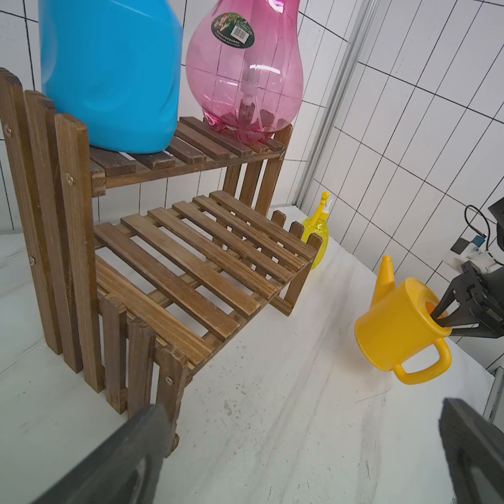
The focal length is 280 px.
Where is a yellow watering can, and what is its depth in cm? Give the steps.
Location: (397, 329)
Edge pixels: (373, 364), (432, 292)
Apparent size = √((432 - 373)² + (364 - 292)²) = 93 px
True size ≈ 13.5 cm
Depth = focal length × true size / apparent size = 280 × 13.5 / 93 = 40.6 cm
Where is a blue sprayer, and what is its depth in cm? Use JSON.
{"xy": [111, 44], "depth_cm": 18.9}
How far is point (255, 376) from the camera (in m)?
0.418
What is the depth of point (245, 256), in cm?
37.6
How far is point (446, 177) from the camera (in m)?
0.673
